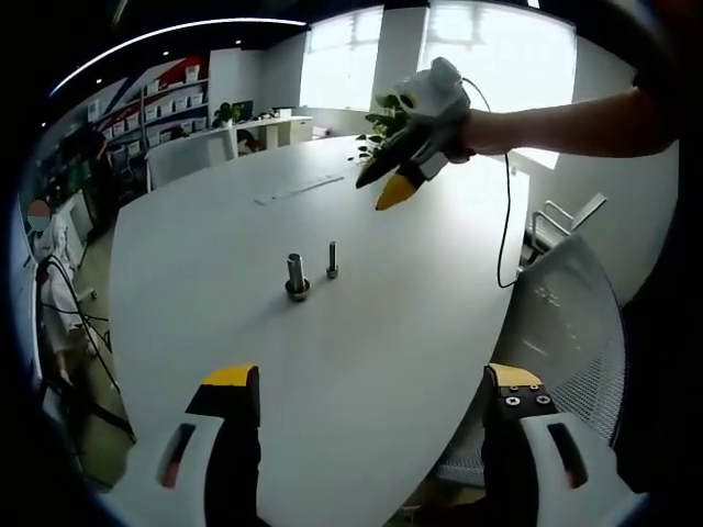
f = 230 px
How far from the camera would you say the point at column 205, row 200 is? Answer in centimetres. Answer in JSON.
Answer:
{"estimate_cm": 53.0}
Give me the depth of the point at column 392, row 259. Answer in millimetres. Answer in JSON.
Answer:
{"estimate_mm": 405}
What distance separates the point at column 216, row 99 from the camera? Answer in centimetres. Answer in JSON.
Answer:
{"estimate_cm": 245.5}
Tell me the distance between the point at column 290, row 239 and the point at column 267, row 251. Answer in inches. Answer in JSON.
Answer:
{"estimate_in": 2.1}
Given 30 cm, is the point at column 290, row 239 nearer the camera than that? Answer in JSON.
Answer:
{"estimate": false}
